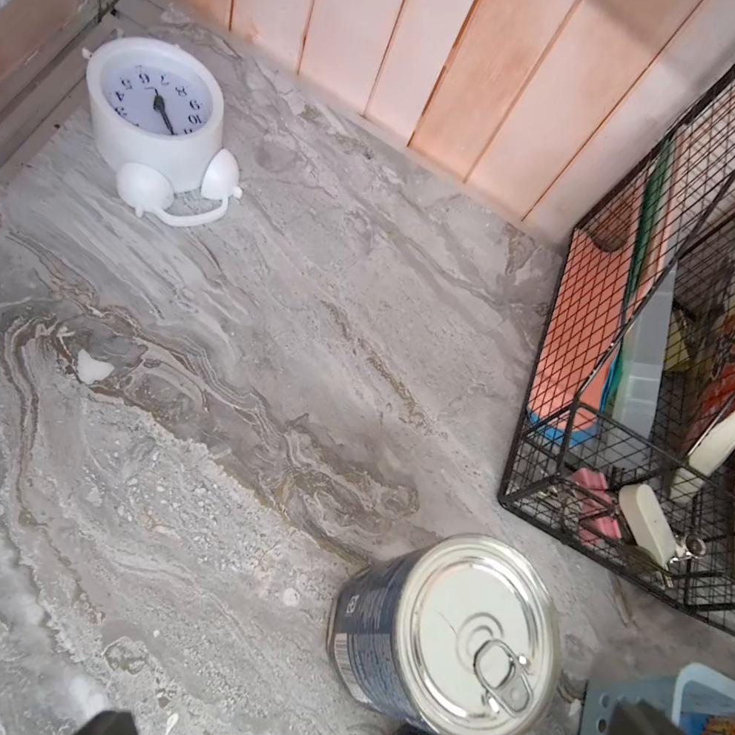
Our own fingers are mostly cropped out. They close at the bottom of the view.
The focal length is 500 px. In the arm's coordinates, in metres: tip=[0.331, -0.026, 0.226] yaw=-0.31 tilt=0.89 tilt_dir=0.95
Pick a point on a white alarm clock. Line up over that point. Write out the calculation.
White alarm clock: pixel (156, 95)
Going straight down, the gripper lands at: (240, 673)
Gap right in the image ≈ -0.092 m
Gap up in the image ≈ 0.341 m
Image right, in the arm's axes = (cos(yaw), sin(yaw)) = (cos(-0.31), sin(-0.31)) = (0.952, -0.305)
Image up, in the arm's axes = (-sin(yaw), cos(yaw)) = (0.305, 0.952)
Move = gap right * image right + gap up * image up = -0.092 * (0.952, -0.305) + 0.341 * (0.305, 0.952) = (0.016, 0.353) m
Goal = tip + move = (0.331, -0.026) + (0.016, 0.353) = (0.347, 0.327) m
Length of the move = sqrt(0.016^2 + 0.353^2) = 0.353 m
Lined up to begin with (within 0.02 m)? 0.353 >= 0.02, so no
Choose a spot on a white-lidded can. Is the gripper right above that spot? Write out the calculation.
White-lidded can: pixel (442, 636)
Going straight down, the gripper lands at: (240, 673)
Gap right in the image ≈ 0.073 m
Gap up in the image ≈ 0.017 m
Image right, in the arm's axes = (cos(yaw), sin(yaw)) = (cos(-0.31), sin(-0.31)) = (0.952, -0.305)
Image up, in the arm's axes = (-sin(yaw), cos(yaw)) = (0.305, 0.952)
Move = gap right * image right + gap up * image up = 0.073 * (0.952, -0.305) + 0.017 * (0.305, 0.952) = (0.075, -0.006) m
Goal = tip + move = (0.331, -0.026) + (0.075, -0.006) = (0.406, -0.032) m
Length of the move = sqrt(0.075^2 + (-0.006)^2) = 0.075 m
Lined up (within 0.02 m)? 0.075 >= 0.02, so no
